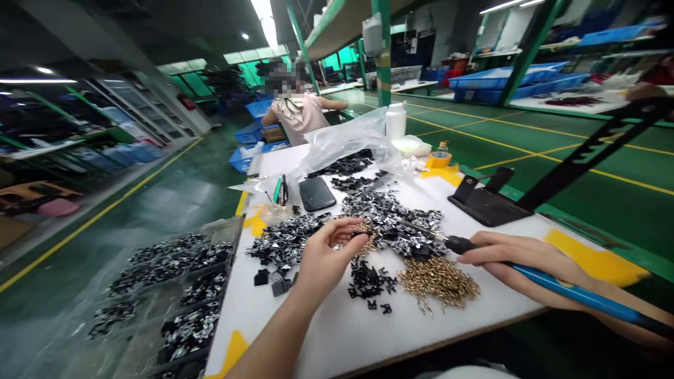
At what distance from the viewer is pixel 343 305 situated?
0.242 m

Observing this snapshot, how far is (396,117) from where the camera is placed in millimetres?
552

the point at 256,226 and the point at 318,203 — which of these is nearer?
the point at 256,226

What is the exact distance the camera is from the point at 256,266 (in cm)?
30.8

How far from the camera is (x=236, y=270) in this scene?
12.55 inches

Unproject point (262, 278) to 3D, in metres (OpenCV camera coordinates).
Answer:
(-0.141, 0.205, 0.290)

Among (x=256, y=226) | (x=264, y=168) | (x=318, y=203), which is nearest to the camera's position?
(x=256, y=226)

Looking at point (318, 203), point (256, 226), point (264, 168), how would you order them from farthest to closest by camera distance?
point (264, 168), point (318, 203), point (256, 226)

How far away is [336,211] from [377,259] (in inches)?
6.26

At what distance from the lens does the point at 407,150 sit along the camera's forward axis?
1.788ft

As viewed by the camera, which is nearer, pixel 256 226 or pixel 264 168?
pixel 256 226

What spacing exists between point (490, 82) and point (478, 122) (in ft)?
1.322

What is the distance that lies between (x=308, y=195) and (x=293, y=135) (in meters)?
0.946

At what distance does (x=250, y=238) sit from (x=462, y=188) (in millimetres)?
470

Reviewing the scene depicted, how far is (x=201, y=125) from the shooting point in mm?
4230

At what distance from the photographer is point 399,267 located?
271 mm

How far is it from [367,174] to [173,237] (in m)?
0.734

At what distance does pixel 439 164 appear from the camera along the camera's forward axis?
48.3cm

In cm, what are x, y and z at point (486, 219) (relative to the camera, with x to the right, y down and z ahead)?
(27.3, 7.7, 31.9)

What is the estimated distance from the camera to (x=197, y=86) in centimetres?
696.9

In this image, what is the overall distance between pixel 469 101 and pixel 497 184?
40.52 inches

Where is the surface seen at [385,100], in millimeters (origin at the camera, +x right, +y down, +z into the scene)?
(168, -478, 681)
